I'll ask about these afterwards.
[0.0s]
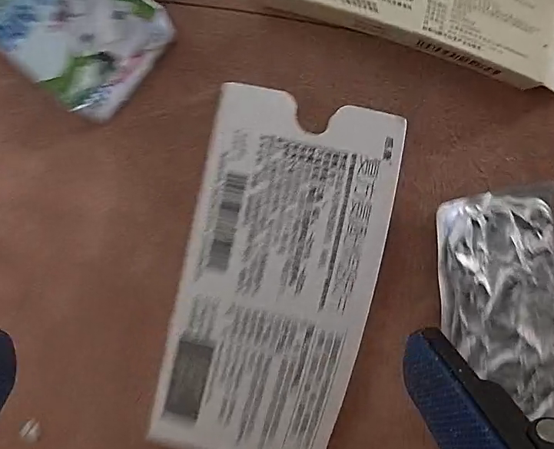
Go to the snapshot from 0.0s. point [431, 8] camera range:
8.8 inches
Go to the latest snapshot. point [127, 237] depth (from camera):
9.7 inches
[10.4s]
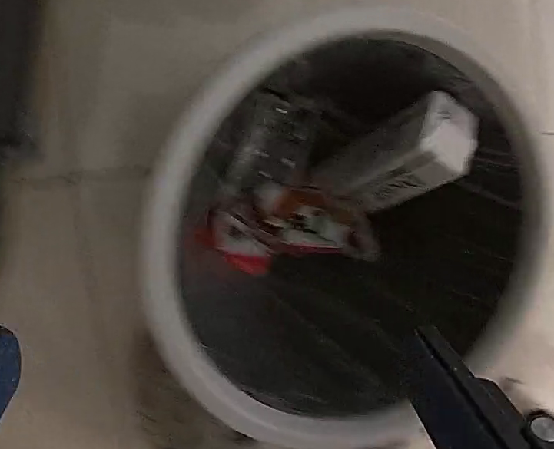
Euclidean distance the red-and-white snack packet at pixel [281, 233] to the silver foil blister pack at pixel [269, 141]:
3.1 inches
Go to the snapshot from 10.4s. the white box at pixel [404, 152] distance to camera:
10.8 inches
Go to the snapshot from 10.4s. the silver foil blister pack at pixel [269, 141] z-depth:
15.4 inches
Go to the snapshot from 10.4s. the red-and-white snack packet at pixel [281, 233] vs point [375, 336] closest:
point [375, 336]
